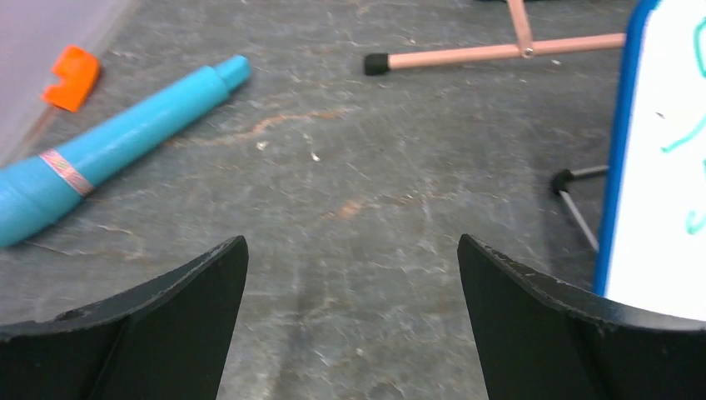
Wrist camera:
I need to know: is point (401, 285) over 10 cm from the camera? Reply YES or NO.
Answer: YES
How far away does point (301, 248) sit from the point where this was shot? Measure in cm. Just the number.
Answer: 26.5
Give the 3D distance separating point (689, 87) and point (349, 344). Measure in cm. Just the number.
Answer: 22.8
